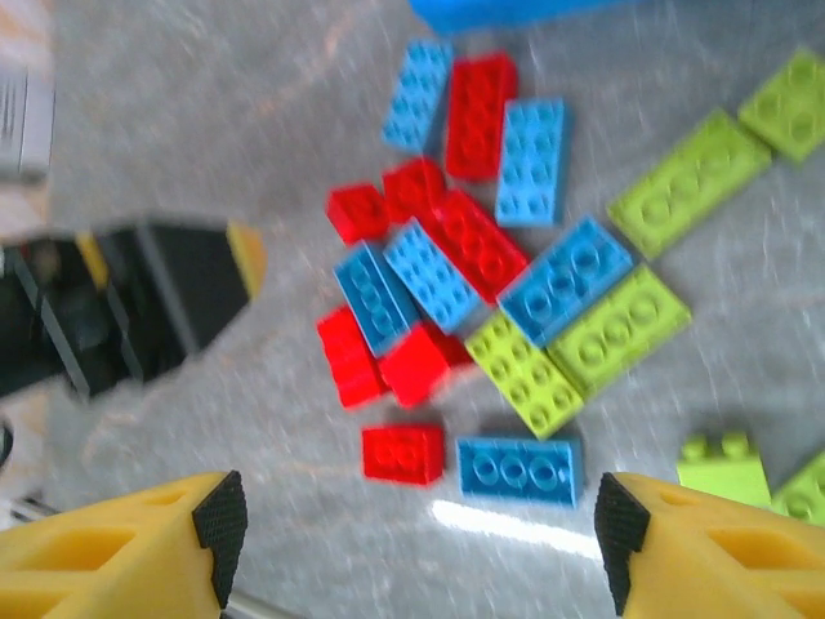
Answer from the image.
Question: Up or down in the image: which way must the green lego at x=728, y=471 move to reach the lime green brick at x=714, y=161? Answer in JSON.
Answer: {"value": "up"}

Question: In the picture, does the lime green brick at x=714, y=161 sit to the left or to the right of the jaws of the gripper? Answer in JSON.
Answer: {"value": "right"}

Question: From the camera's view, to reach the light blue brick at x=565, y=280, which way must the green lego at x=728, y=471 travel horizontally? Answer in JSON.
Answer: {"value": "left"}

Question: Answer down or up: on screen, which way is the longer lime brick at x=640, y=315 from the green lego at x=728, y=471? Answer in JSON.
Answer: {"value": "up"}

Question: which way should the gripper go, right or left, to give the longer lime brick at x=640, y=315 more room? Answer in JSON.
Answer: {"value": "left"}

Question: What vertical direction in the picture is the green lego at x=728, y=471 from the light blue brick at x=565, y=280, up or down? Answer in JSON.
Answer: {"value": "down"}

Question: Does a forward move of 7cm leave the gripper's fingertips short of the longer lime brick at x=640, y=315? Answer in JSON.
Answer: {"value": true}

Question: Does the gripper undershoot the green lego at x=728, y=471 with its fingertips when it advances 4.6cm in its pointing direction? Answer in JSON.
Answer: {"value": true}

